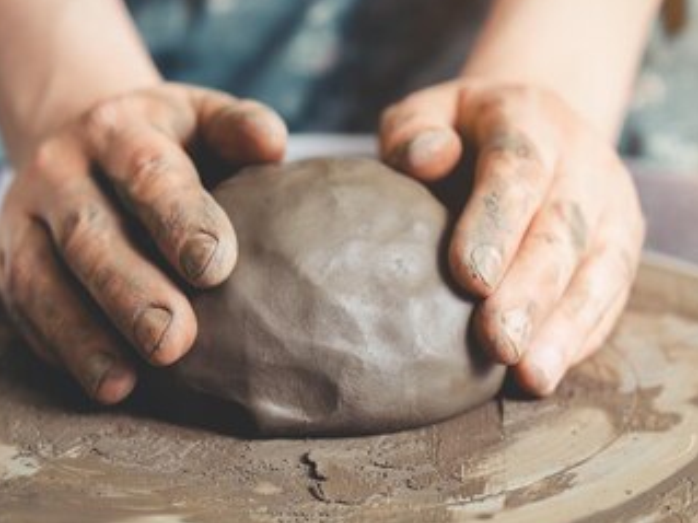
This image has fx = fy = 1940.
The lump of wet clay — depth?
57.1 centimeters from the camera.
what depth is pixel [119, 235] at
It's roughly 59.5 centimeters from the lens.
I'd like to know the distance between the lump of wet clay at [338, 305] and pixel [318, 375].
Straight line: 2.1 centimeters.
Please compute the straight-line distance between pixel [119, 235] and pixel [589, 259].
The distance is about 15.1 centimeters.
